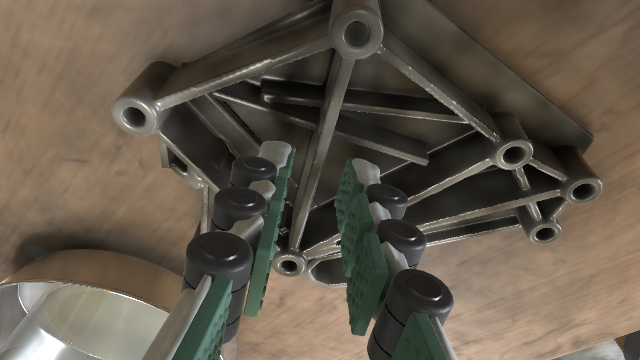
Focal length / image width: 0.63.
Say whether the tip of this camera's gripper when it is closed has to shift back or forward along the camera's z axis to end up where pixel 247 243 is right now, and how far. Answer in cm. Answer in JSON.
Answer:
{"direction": "back", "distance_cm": 5.4}

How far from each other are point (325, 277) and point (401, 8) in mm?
136

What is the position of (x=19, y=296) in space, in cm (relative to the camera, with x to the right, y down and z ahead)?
(-18.8, 7.3, 25.5)

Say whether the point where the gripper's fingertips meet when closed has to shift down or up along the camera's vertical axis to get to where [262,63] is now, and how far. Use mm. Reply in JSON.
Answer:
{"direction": "up", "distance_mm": 45}

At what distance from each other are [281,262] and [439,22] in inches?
4.80

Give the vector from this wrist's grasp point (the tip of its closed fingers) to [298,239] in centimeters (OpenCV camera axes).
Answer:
(-0.8, 2.0, 3.5)

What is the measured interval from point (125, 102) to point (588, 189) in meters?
0.182

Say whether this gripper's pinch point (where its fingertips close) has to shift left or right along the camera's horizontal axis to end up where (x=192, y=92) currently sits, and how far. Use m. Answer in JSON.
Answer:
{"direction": "left", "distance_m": 0.043}

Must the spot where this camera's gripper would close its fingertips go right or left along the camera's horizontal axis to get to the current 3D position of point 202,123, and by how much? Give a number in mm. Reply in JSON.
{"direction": "left", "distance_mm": 49}

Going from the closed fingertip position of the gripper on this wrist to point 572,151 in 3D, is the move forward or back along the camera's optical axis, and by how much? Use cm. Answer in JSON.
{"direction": "forward", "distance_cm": 2.3}

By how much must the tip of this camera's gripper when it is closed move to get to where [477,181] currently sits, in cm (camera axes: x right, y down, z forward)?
(7.3, -0.6, 3.5)

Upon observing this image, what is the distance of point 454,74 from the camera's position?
159mm

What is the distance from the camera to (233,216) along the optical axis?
0.351 feet

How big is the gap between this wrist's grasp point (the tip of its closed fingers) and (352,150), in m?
0.043

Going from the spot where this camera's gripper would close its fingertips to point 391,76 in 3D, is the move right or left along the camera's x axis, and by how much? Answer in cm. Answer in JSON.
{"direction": "right", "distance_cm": 3.0}

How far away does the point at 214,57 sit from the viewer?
15.7 cm

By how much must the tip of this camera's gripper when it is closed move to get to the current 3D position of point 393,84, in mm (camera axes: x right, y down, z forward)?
(31, -45, 13)

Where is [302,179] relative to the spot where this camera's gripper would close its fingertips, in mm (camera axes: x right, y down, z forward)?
(-6, -7, 37)

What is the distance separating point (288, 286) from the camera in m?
0.255

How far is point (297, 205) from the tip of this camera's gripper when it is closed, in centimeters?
3.7
